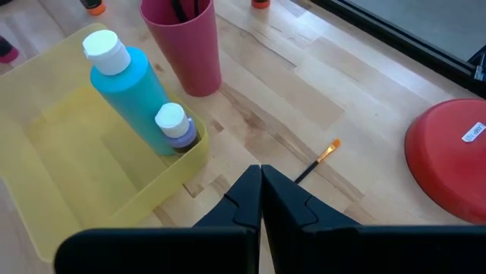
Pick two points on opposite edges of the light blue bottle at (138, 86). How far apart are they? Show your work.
True span ≈ 4.6 cm
Edges: (115, 109), (154, 72)
Span in the image = √((154 - 115)² + (109 - 72)²) = 54 px
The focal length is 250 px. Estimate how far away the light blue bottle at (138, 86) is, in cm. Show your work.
Distance = focal length × true span / span in the image = 250 × 4.6 / 54 = 21.3 cm
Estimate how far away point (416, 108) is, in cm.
31.9
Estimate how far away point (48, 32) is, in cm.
43.9
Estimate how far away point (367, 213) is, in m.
0.267
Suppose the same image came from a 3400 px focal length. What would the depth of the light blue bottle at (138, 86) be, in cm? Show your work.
Distance = focal length × true span / span in the image = 3400 × 4.6 / 54 = 289.6 cm
